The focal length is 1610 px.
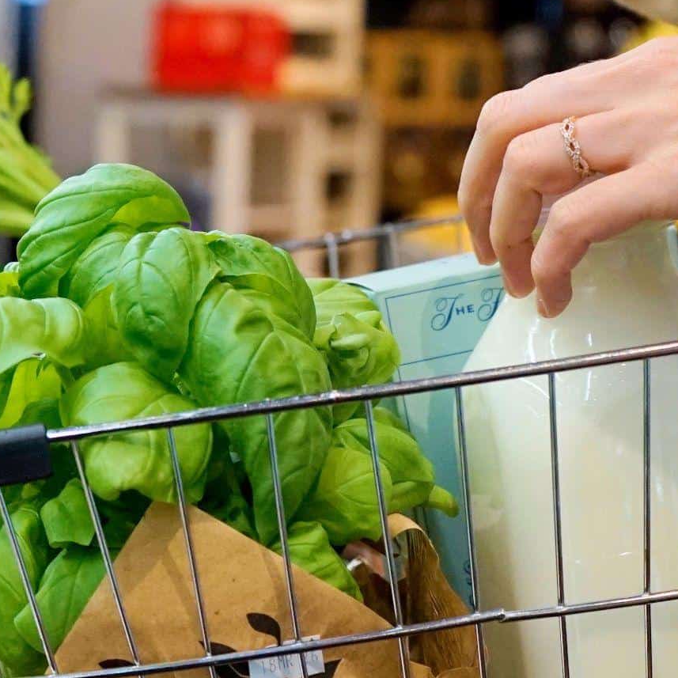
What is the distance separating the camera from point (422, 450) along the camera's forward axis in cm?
75

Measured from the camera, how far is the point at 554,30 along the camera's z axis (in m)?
8.20

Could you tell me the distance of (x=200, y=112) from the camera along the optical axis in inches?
250

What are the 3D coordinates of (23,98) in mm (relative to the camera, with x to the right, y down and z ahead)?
(-196, -149, 999)

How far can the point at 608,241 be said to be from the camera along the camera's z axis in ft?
2.43

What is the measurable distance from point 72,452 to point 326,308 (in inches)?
6.9

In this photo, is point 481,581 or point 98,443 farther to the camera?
point 481,581

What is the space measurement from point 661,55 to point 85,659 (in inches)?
13.1

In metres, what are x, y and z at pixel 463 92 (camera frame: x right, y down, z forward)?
(0.61, -1.21, 8.02)

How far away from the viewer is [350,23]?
309 inches

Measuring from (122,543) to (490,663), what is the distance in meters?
0.19

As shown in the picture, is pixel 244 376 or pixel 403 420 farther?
pixel 403 420

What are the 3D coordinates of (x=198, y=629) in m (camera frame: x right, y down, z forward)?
(-0.05, 0.11, 0.62)

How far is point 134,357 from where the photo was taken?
655 millimetres

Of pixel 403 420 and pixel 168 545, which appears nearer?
pixel 168 545

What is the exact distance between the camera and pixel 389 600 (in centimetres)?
69

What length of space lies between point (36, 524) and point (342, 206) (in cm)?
689

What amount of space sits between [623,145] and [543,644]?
0.22m

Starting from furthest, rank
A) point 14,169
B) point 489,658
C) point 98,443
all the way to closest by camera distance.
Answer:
1. point 14,169
2. point 489,658
3. point 98,443

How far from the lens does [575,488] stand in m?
0.70

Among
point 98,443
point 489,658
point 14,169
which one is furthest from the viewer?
point 14,169

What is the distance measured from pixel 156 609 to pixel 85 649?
0.10 feet

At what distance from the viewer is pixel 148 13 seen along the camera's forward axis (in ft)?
27.1
